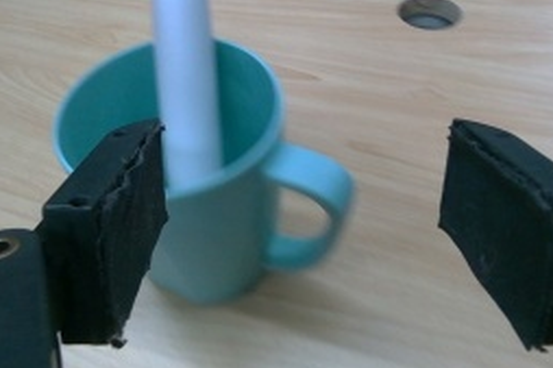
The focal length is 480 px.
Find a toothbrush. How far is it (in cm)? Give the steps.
Position in the image: (183, 40)
Opposite edges: (154, 25), (211, 20)
Apparent size = √((211 - 154)² + (25 - 20)²) = 57 px
Real size ≈ 2.2 cm
Depth = focal length · real size / apparent size = 480 · 2.2 / 57 = 18.5 cm
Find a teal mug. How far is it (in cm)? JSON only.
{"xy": [223, 244], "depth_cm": 18.4}
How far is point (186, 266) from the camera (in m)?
0.20
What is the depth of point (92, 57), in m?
0.37
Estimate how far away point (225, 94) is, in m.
0.22
